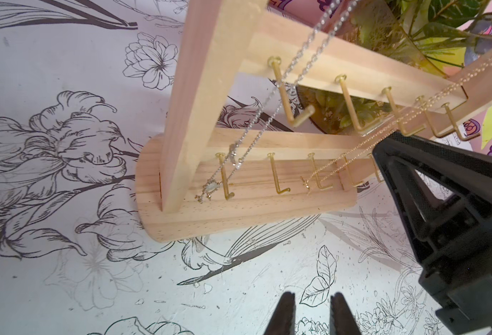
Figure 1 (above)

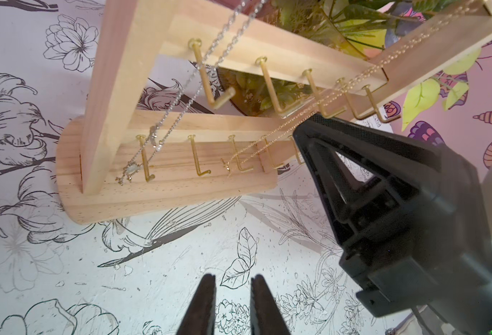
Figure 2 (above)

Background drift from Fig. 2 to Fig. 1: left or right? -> right
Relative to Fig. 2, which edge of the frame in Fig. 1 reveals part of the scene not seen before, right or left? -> left
